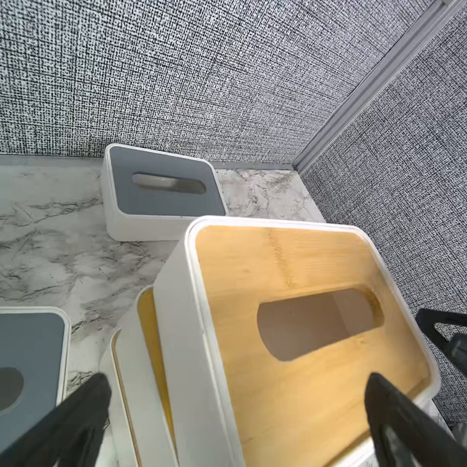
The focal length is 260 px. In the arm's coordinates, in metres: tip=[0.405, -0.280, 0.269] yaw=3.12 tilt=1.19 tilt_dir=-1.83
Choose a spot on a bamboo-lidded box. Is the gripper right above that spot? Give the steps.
Bamboo-lidded box: pixel (240, 347)
Where the gripper would land: (204, 395)
Offset right in the picture ≈ 0.010 m
Offset up in the picture ≈ 0.017 m
Picture right, in the arm's axes = (cos(yaw), sin(yaw)) = (cos(3.12), sin(3.12)) = (-1.000, 0.022)
Picture up, in the arm's axes = (-sin(yaw), cos(yaw)) = (-0.022, -1.000)
Move = offset right × picture right + offset up × picture up = 0.010 × (-1.000, 0.022) + 0.017 × (-0.022, -1.000) = (-0.010, -0.017) m
Target = tip + move = (0.405, -0.280) + (-0.010, -0.017) = (0.395, -0.297) m
Length of the move = √((-0.010)² + (-0.017)²) = 0.01972 m
Lined up (within 0.02 m)? 0.01972 < 0.02, so yes
